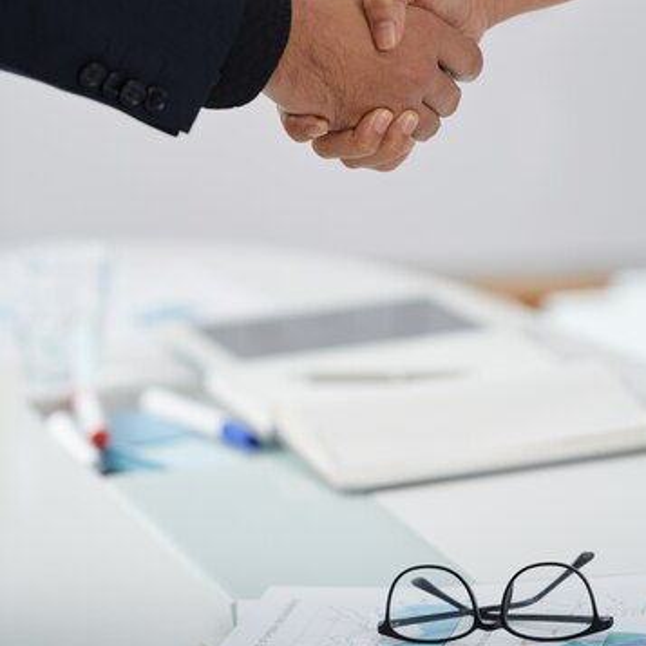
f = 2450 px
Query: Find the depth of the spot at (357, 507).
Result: 175.2 cm
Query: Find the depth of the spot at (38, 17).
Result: 176.7 cm
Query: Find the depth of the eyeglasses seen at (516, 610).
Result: 149.5 cm
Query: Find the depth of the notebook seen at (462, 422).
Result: 185.8 cm
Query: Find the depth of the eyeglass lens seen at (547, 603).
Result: 150.7 cm
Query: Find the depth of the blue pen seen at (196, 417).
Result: 197.1 cm
